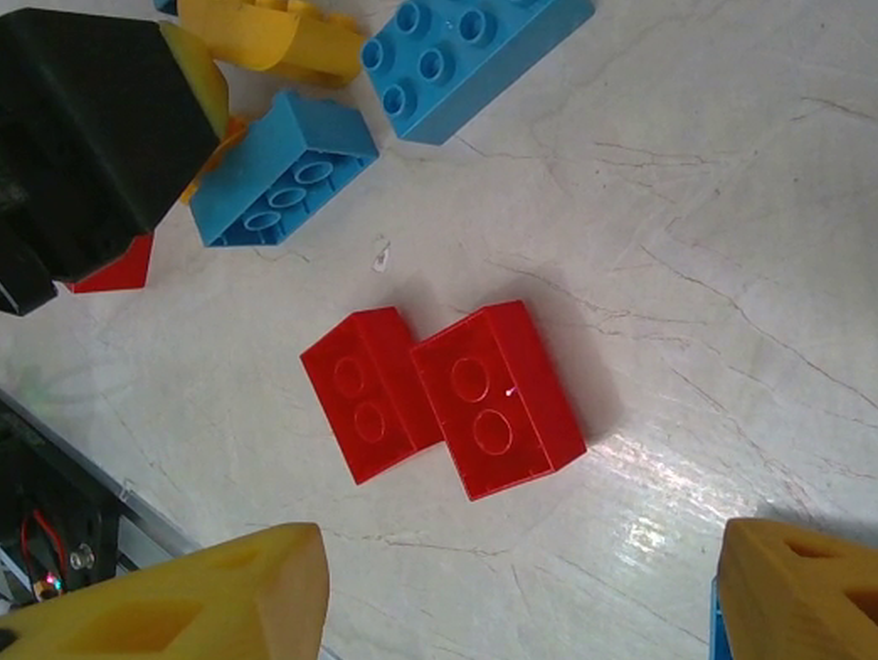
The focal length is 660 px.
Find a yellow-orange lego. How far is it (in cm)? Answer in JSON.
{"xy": [266, 32], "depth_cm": 20.3}
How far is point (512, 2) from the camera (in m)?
0.165
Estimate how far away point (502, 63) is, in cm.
18.0
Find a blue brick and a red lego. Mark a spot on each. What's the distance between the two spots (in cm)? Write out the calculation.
Blue brick: at (497, 4), depth ≈ 17.2 cm
Red lego: at (497, 398), depth ≈ 18.3 cm
Difference in the image plane ≈ 10.4 cm
Depth difference = 18.3 - 17.2 = 1.1 cm
Total distance = √(difference in the image plane² + depth difference²) = √(10.4² + 1.1²) = 10.5 cm
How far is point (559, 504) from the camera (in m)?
0.201
